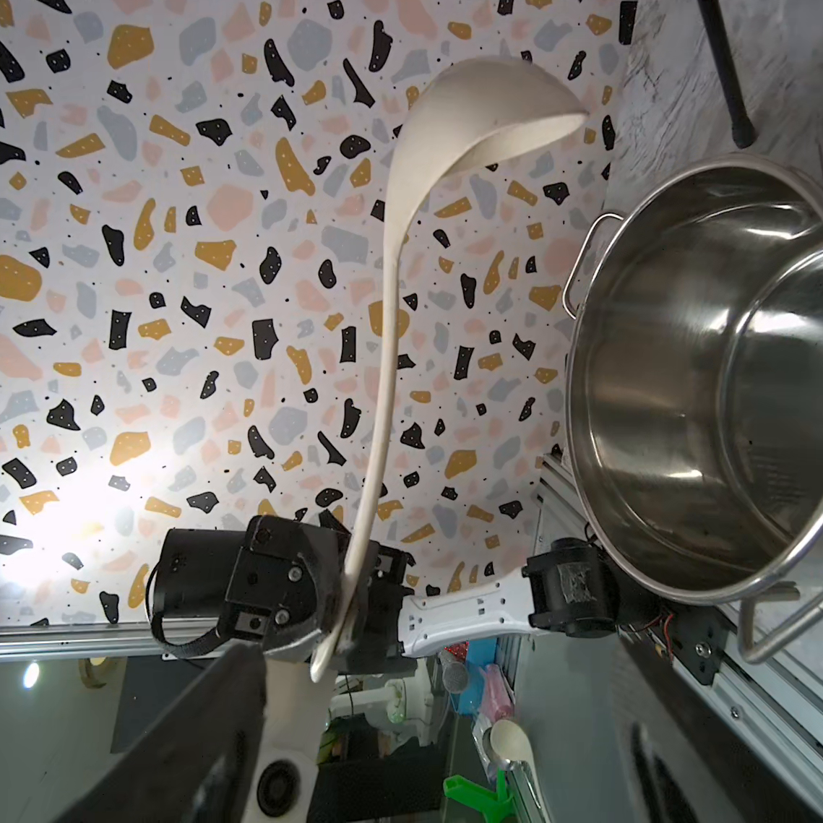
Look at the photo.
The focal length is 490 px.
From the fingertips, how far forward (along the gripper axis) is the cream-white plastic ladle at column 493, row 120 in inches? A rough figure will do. 5
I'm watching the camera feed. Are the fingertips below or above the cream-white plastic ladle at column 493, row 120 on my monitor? below
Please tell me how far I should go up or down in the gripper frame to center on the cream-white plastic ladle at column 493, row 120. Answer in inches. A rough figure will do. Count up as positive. 4
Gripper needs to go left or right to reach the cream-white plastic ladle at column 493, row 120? right
